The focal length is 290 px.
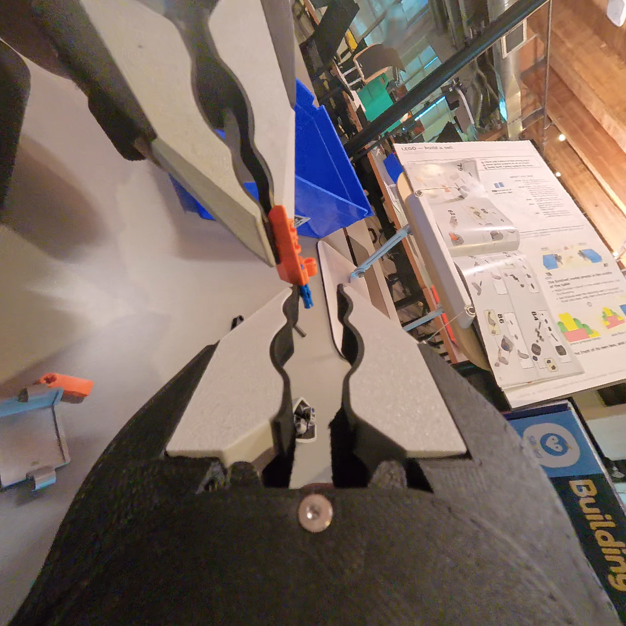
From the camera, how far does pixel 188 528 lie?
0.05 metres

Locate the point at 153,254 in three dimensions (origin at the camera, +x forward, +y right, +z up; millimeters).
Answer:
(239, -132, 48)

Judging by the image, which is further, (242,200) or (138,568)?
(242,200)

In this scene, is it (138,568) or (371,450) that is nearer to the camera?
(138,568)

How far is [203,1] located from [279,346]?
13.6cm

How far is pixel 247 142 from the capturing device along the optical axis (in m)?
0.12

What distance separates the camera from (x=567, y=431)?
287mm

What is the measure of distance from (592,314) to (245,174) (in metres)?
0.49

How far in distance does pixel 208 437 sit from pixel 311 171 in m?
0.53

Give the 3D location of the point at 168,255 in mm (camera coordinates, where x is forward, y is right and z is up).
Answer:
(250, -125, 49)

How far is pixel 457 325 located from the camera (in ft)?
1.19

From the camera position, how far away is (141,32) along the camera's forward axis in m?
0.10

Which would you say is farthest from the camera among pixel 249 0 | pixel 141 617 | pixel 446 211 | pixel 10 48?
pixel 446 211

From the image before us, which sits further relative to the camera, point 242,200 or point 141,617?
point 242,200

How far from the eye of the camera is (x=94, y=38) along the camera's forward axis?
9.3 centimetres

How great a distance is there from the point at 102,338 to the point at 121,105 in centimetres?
14.2

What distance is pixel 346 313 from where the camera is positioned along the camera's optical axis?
0.12m

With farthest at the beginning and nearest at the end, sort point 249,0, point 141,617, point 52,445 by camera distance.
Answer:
point 52,445, point 249,0, point 141,617

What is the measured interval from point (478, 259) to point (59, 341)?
1.453ft

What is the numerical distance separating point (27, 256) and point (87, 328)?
0.05 meters

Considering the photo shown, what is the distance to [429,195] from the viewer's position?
1.444 ft

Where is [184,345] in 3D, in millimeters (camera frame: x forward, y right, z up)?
(228, -102, -25)

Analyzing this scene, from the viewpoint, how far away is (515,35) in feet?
13.81
